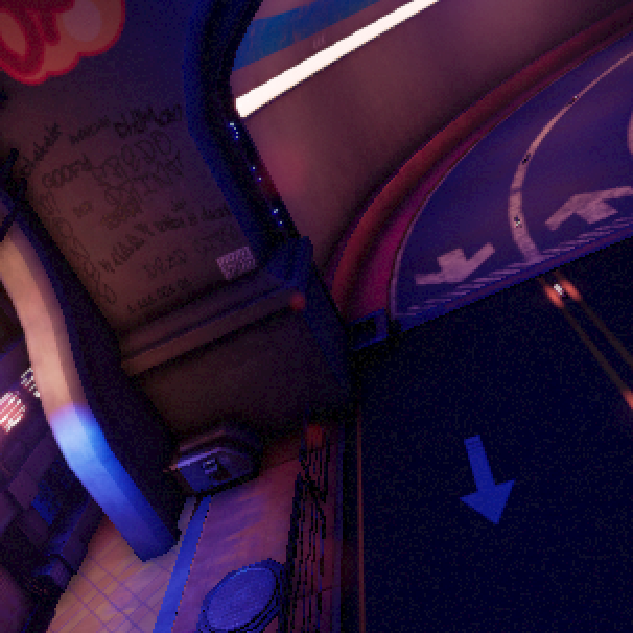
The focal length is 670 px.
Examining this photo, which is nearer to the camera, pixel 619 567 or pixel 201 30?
pixel 619 567

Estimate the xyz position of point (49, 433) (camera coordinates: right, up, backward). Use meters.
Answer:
(-7.61, -3.37, -18.70)

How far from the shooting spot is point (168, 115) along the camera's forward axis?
15984 mm

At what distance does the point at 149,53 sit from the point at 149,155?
2.26 m

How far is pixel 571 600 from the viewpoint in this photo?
10.1 metres

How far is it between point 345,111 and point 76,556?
24.9 m

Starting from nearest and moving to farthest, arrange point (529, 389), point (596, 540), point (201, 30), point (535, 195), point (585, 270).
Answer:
point (596, 540) < point (529, 389) < point (201, 30) < point (585, 270) < point (535, 195)

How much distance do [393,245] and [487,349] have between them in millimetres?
12370

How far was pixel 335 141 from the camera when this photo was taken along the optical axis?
32473 mm

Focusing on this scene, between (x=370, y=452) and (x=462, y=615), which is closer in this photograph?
(x=462, y=615)

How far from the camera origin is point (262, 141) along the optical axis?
2508 cm

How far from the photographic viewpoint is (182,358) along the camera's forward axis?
705 inches

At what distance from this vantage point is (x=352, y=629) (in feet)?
37.7

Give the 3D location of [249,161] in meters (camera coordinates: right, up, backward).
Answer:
(-2.03, 4.61, -20.56)

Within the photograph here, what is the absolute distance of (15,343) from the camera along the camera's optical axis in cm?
1921

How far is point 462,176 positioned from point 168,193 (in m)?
21.9

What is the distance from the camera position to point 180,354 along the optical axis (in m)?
17.5

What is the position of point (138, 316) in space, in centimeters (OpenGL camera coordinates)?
(-479, -5, -1797)

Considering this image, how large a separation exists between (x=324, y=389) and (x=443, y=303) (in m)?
5.96

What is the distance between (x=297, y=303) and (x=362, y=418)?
3.59 metres

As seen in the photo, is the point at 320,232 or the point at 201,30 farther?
the point at 320,232

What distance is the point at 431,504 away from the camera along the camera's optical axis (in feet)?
44.3

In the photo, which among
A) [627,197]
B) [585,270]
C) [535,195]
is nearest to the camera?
[585,270]
